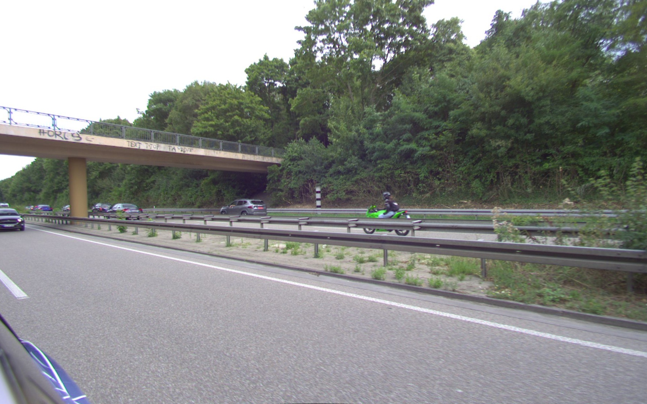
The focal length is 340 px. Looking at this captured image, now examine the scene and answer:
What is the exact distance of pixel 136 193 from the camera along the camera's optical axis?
60364 mm

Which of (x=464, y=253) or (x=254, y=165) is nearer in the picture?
(x=464, y=253)

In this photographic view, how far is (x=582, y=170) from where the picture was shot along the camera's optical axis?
803 inches

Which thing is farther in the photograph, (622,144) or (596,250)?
(622,144)

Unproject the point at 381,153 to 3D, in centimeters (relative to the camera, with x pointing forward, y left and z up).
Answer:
(2686, -501, 370)

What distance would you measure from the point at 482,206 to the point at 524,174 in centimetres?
306

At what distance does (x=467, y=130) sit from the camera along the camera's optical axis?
25331 millimetres

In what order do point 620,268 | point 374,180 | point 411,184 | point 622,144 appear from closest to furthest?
point 620,268, point 622,144, point 411,184, point 374,180

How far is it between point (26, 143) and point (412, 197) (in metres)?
26.5

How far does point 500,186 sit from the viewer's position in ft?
73.5

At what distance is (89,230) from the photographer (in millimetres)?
18510

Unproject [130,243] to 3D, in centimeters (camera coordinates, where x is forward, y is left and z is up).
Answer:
(1213, 679, -151)

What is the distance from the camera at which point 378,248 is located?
27.7 ft

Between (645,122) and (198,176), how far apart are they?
173 ft

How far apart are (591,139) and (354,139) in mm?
16635

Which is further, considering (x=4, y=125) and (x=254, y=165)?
(x=254, y=165)

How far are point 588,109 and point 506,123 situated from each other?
447 cm

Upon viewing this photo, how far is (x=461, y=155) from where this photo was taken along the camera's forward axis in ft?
74.9

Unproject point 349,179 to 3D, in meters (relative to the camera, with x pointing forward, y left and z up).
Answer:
(29.24, -2.75, 1.78)

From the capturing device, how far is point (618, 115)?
59.2ft

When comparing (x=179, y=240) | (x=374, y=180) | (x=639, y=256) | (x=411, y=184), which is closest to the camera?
(x=639, y=256)

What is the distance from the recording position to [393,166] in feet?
86.7

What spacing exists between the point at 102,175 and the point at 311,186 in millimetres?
65848
